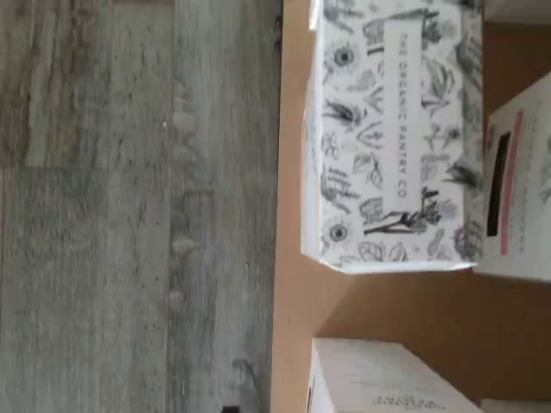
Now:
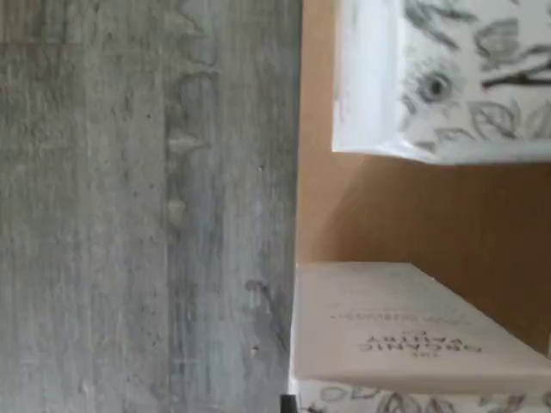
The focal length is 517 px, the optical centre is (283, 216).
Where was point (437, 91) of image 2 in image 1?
[340, 235]
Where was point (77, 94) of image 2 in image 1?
[101, 206]
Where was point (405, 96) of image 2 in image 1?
[322, 237]
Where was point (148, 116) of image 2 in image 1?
[157, 224]
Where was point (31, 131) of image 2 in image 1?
[61, 235]
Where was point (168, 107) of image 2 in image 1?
[173, 216]
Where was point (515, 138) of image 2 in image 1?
[383, 262]
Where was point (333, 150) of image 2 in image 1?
[301, 251]
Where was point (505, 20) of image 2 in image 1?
[375, 197]
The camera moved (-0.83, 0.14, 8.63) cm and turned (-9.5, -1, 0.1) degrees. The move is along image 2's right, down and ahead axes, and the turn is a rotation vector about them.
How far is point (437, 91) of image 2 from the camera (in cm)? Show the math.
Same point in image 1: (340, 235)
Lens distortion: small
Without the rotation = (340, 235) rotated by (9.5, 1, -0.1) degrees = (350, 149)
Parallax in x = 350 - 437 = -87 px
Pixels from centre = 350 - 283 = 67 px
Depth = (focal length × move right - pixels from centre × move ahead) / parallax = (517 × (-0.83) - 67 × 8.63) / (-87) = (-429.11 - 578.21) / (-87) = -1007.32 / (-87) = 11.6 cm
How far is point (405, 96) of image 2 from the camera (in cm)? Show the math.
Same point in image 1: (322, 237)
Lens distortion: small
Without the rotation = (322, 237) rotated by (9.5, 1, -0.1) degrees = (331, 151)
Parallax in x = 331 - 405 = -74 px
Pixels from centre = 331 - 283 = 48 px
Depth = (focal length × move right - pixels from centre × move ahead) / parallax = (517 × (-0.83) - 48 × 8.63) / (-74) = (-429.11 - 414.24) / (-74) = -843.35 / (-74) = 11.4 cm
